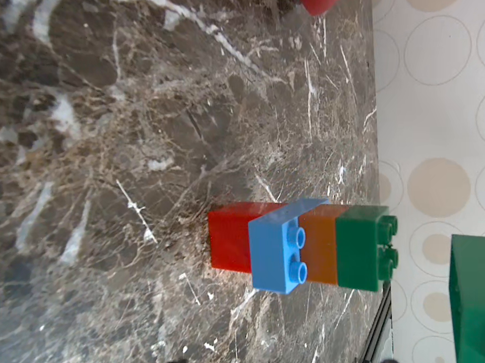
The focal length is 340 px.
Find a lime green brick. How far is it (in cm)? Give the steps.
Pixel: (366, 227)
Edge pixels: (336, 248), (392, 248)
Apparent span = 392 - 336 = 56 px
Real span ~ 2.7 cm
Distance from the camera = focal length * real span / apparent span = 340 * 2.7 / 56 = 16.4 cm
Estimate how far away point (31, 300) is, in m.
0.115
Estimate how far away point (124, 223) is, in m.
0.147
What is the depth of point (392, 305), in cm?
71.5
